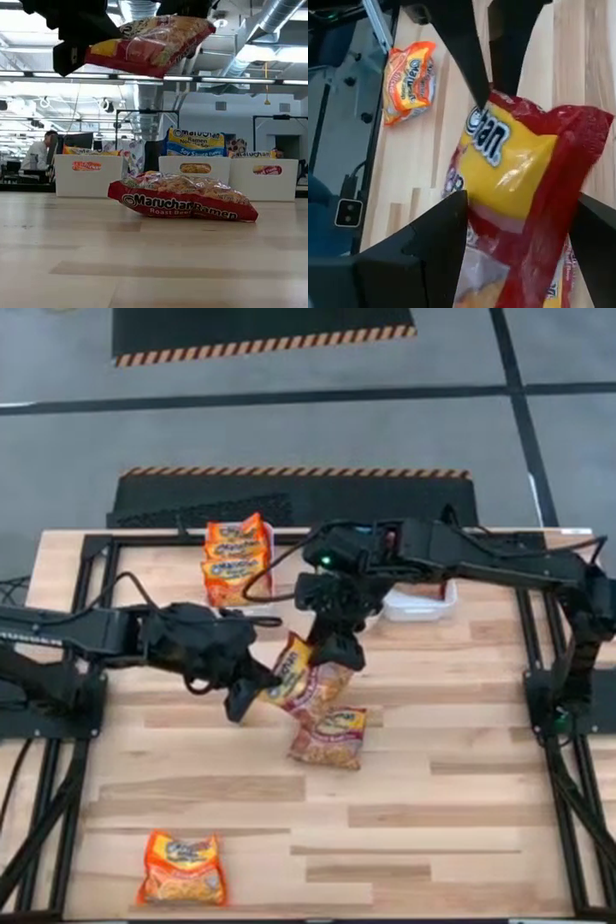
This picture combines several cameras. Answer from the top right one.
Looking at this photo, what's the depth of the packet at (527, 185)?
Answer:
Roughly 8.9cm.
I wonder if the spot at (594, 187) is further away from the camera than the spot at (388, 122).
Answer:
No.
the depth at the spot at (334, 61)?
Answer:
Roughly 131.8cm.
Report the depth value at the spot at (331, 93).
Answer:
Roughly 217.9cm.
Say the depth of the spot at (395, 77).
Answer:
Roughly 47.6cm.
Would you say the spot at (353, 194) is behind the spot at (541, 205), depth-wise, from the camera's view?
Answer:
Yes.
